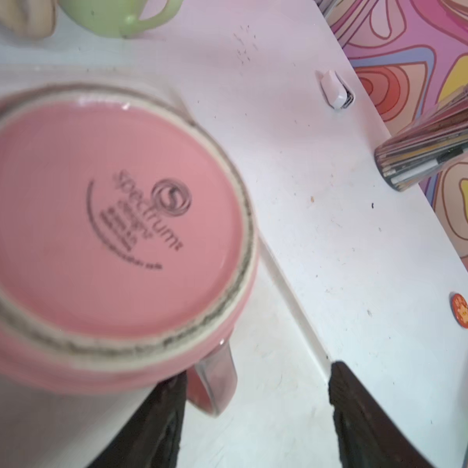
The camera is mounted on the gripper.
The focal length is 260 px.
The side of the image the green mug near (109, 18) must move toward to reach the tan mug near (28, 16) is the left.
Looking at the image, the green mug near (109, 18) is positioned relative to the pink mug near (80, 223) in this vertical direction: up.
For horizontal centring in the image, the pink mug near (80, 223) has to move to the right.
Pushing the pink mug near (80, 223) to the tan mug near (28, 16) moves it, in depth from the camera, farther
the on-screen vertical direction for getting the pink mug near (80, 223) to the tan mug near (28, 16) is up
